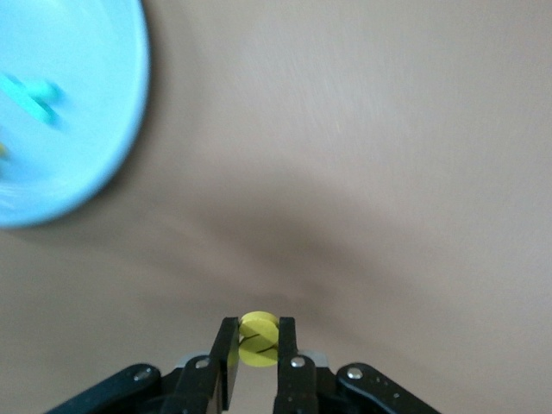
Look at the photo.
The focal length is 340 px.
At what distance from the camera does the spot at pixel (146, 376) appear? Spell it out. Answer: Four inches.
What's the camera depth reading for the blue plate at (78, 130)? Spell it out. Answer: Eight inches.
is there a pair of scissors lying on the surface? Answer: no, there aren't any scissors in view.
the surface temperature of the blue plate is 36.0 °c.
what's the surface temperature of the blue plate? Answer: 36.0 °c
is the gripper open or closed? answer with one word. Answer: closed
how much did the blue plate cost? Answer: can't tell from the photo
